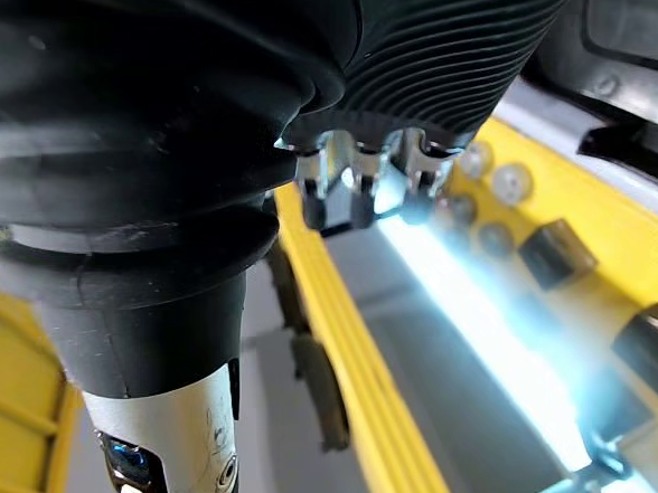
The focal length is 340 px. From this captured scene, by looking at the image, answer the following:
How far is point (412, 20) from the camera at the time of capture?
3.02 inches

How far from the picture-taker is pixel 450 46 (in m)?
0.086

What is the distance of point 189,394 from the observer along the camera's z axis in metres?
0.077

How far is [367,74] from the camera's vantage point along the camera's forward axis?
0.303ft

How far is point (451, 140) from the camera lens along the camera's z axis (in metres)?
0.134

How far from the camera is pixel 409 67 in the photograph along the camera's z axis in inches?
3.59

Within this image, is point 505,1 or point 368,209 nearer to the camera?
point 505,1

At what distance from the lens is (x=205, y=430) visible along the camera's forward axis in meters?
0.086

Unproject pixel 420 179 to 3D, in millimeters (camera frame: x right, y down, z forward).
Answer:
(46, -34, 175)

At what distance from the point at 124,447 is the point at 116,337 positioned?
34mm

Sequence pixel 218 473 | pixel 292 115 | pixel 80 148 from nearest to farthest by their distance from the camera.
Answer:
pixel 80 148 → pixel 292 115 → pixel 218 473

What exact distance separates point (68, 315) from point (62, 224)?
21 mm

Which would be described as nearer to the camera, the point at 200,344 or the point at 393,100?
the point at 200,344

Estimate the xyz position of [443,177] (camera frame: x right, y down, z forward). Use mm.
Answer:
(58, -35, 177)

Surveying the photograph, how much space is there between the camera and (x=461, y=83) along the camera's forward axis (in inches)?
3.90

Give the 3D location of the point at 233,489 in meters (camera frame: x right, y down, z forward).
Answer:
(-0.030, 0.076, 0.103)

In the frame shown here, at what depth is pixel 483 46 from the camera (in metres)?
0.087

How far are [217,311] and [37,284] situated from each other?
0.102 ft

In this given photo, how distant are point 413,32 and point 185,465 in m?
0.120

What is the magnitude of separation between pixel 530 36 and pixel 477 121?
0.120 ft

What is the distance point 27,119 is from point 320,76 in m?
0.046

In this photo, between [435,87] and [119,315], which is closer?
[119,315]

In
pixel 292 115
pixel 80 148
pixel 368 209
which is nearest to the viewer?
pixel 80 148
